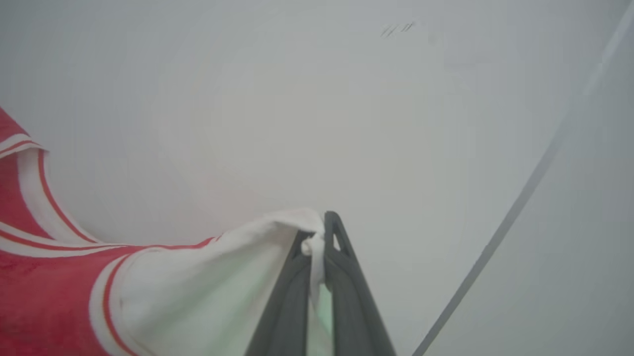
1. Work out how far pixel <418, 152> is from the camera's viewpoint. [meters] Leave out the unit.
0.402
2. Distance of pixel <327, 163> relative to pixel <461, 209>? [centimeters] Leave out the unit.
24.3
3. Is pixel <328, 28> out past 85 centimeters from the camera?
no
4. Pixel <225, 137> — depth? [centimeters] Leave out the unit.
41.0
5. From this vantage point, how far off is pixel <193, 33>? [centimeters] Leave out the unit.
37.1
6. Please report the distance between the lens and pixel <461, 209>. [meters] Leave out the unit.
0.417
